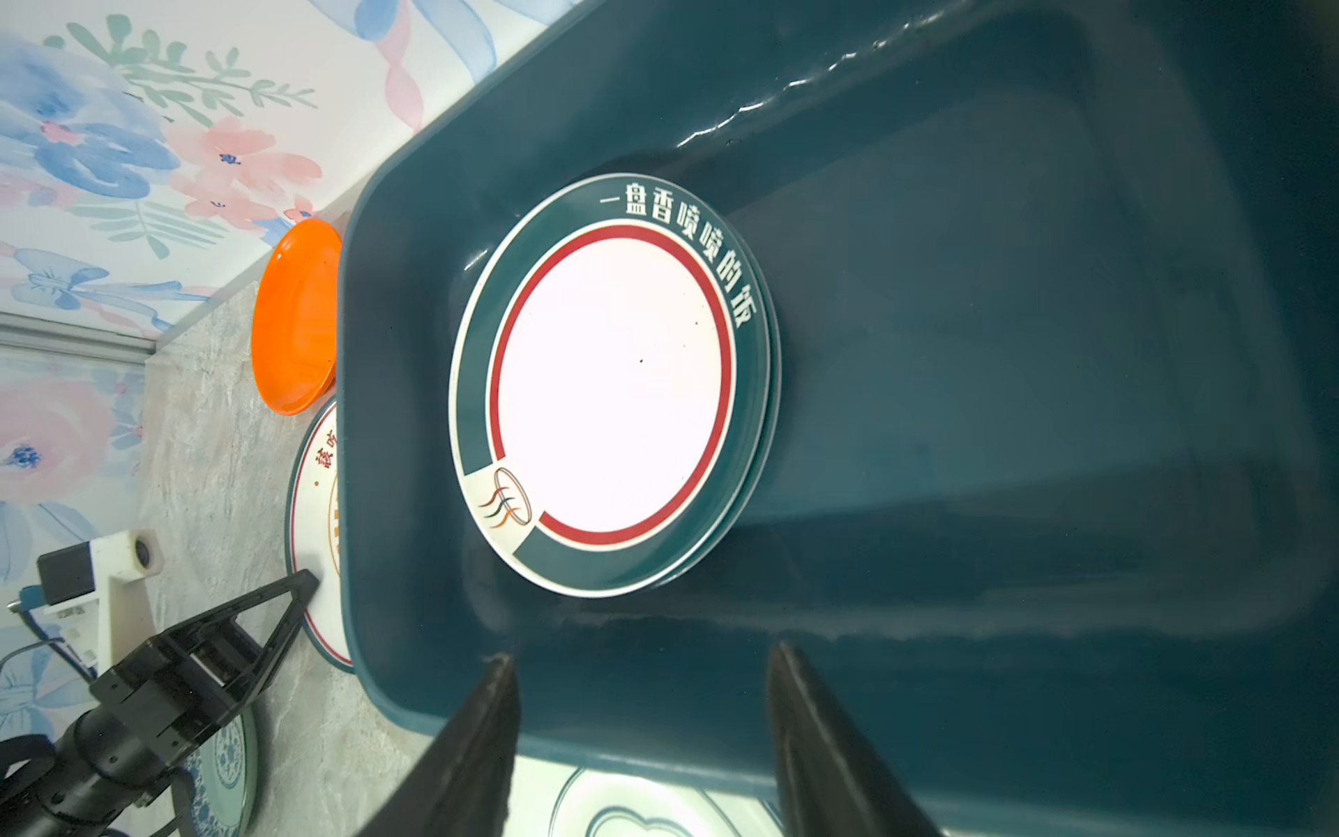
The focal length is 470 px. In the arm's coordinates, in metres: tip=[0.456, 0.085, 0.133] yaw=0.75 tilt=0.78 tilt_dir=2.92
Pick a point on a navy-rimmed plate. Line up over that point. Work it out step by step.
Navy-rimmed plate: pixel (612, 384)
Where the gripper would land: (778, 593)
Gap right in the picture ≈ -0.067 m
Gap up in the picture ≈ 0.085 m
Picture right, in the arm's axes = (cos(yaw), sin(yaw)) = (cos(0.75), sin(0.75)) = (0.732, 0.682)
Picture up, in the arm's axes = (-sin(yaw), cos(yaw)) = (-0.682, 0.732)
Move = gap right · picture right + gap up · picture up = -0.067 · (0.732, 0.682) + 0.085 · (-0.682, 0.732) = (-0.107, 0.017) m
New position = tip + move = (0.456, 0.085) + (-0.107, 0.017) = (0.349, 0.102) m
Distance to move = √((-0.107)² + 0.017²) = 0.108 m
Already lined up (within 0.02 m)? 0.108 ≥ 0.02, so no
